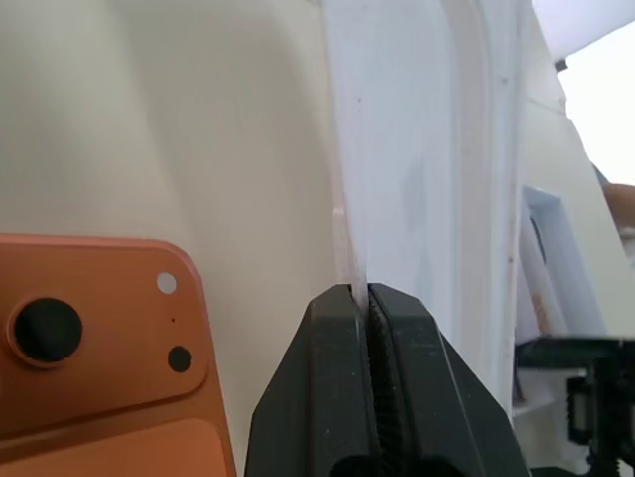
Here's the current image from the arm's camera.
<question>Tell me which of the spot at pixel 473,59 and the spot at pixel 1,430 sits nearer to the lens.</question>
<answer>The spot at pixel 1,430</answer>
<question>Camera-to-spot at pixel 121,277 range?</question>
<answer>About 12.8 centimeters</answer>
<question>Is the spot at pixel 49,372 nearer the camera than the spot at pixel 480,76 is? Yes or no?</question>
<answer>Yes</answer>
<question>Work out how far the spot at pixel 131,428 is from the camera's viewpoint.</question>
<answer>About 11.9 centimeters</answer>
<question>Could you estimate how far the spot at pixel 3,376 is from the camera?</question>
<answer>About 10.2 centimeters</answer>
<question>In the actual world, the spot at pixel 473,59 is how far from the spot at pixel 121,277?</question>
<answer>About 12.0 centimeters</answer>
